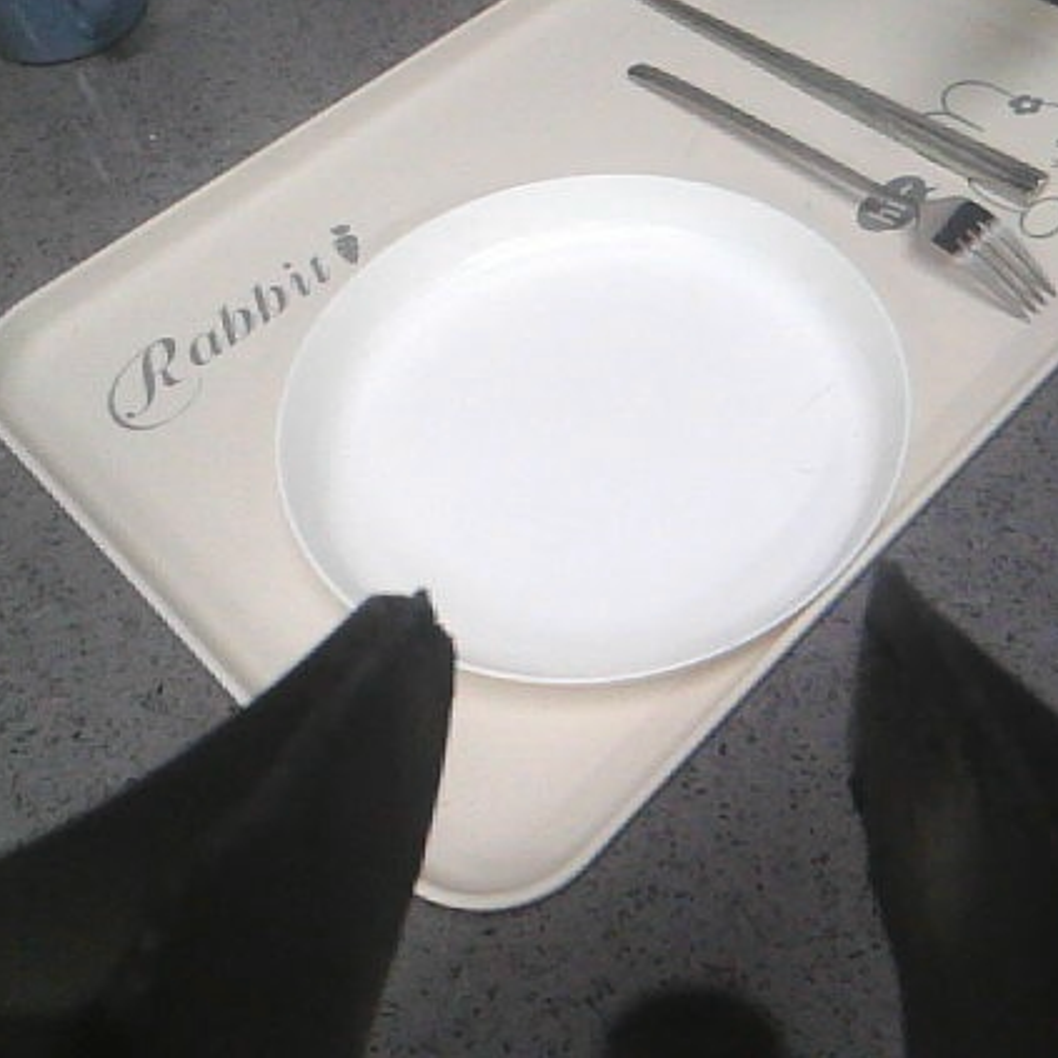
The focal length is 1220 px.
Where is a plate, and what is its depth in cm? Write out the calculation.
Location: (596, 413)
Opposite edges: (278, 428), (906, 428)
Size in pixels = 906 - 278 = 628 px
Actual size ≈ 18.1 cm
Distance = focal length × actual size / size in pixels = 1220 × 18.1 / 628 = 35.2 cm
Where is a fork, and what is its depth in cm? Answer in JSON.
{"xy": [959, 226], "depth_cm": 39.7}
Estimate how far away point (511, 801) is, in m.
0.305
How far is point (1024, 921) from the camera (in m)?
0.081
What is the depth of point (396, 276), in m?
0.397
